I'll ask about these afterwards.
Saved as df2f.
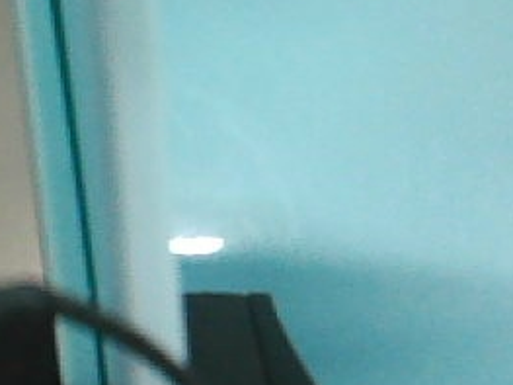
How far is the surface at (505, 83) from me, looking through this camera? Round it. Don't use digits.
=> nineteen centimetres
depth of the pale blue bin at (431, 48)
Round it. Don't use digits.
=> eighteen centimetres
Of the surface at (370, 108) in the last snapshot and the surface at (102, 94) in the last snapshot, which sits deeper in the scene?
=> the surface at (370, 108) in the last snapshot
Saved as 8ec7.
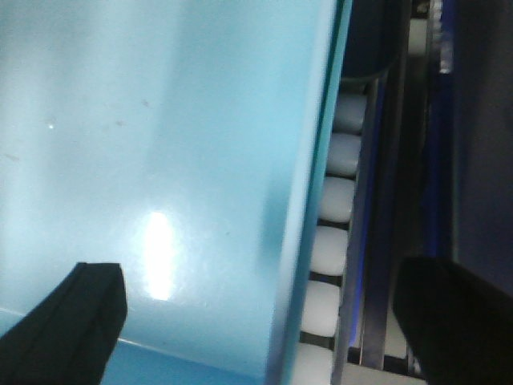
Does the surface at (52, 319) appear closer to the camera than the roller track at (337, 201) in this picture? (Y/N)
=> Y
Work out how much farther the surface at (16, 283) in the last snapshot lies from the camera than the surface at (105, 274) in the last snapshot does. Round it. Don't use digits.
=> twelve centimetres
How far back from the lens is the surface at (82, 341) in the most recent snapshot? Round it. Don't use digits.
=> eight centimetres
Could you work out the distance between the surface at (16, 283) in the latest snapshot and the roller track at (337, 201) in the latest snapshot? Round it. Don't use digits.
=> nineteen centimetres
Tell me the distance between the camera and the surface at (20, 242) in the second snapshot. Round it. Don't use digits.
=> twenty-two centimetres
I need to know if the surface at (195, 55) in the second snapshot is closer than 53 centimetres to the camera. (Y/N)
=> Y
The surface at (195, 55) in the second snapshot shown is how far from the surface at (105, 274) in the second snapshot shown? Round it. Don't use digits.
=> fifteen centimetres
